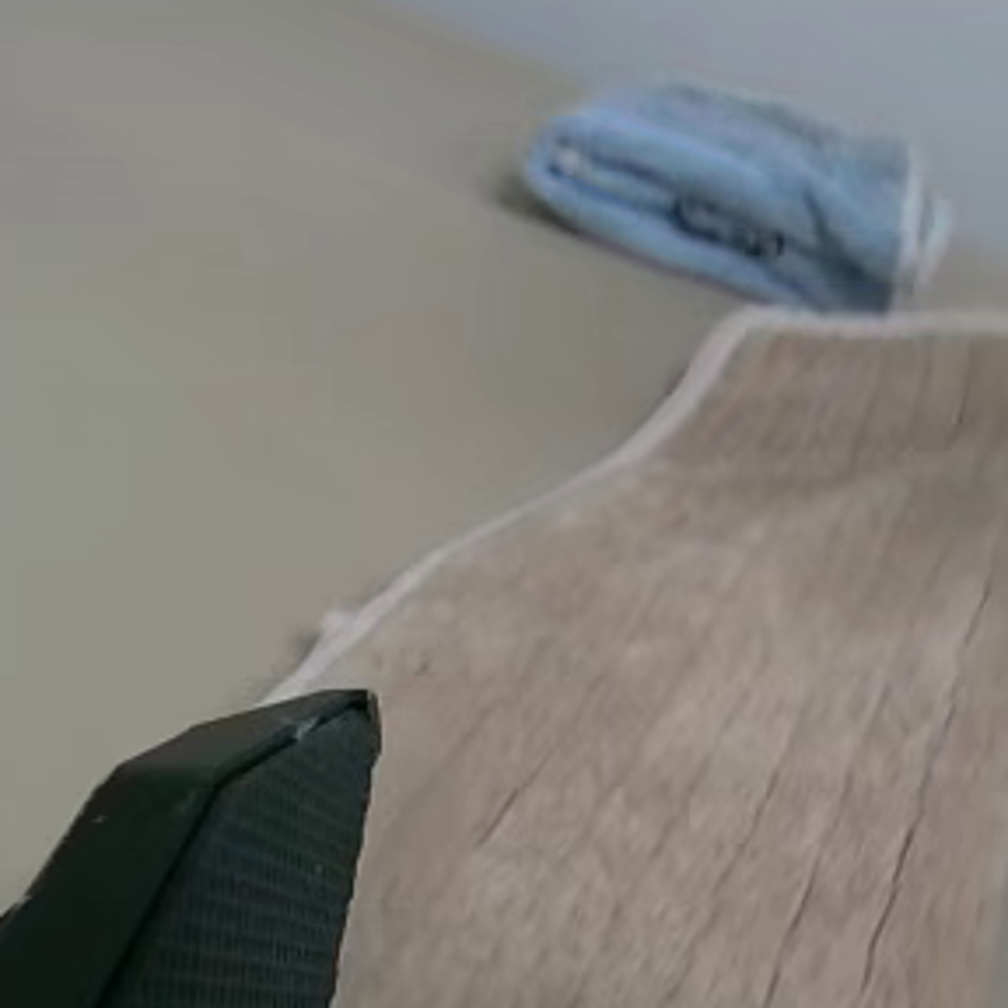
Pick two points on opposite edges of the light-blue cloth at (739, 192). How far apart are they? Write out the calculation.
Physical size ≈ 14.3 cm
Edge pixels: (542, 131), (937, 254)
Size in pixels = √((937 - 542)² + (254 - 131)²) = 414 px
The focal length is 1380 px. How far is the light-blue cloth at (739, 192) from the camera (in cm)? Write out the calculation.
Depth = focal length · physical size / size in pixels = 1380 · 14.3 / 414 = 47.7 cm
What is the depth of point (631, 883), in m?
0.205
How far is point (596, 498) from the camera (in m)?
0.303
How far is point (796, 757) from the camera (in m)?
0.244
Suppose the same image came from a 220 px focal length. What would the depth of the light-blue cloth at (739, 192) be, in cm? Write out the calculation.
Depth = focal length · physical size / size in pixels = 220 · 14.3 / 414 = 7.6 cm
